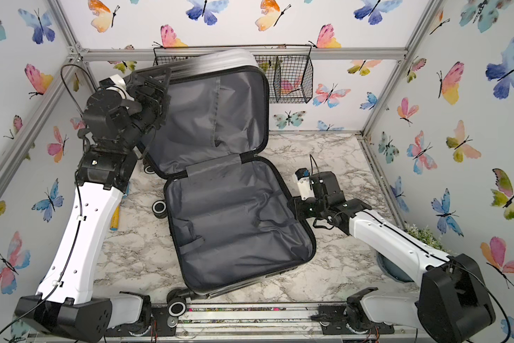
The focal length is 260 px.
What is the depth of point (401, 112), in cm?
102.3
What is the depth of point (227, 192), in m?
1.02
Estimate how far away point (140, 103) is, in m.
0.54
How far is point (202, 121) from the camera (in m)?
0.79
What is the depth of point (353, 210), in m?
0.60
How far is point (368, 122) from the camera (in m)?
1.20
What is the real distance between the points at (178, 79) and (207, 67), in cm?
8.8
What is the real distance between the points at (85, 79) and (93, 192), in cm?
74.6
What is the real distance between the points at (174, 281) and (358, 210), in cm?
58.0
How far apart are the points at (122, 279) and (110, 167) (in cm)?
54.6
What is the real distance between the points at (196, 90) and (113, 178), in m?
0.37
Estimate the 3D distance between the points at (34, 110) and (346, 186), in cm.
108.8
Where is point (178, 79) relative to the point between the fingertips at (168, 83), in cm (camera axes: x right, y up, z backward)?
1.5, 2.1, -4.1
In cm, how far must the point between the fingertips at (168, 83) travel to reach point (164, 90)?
10.2
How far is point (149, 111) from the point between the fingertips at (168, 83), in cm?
11.2
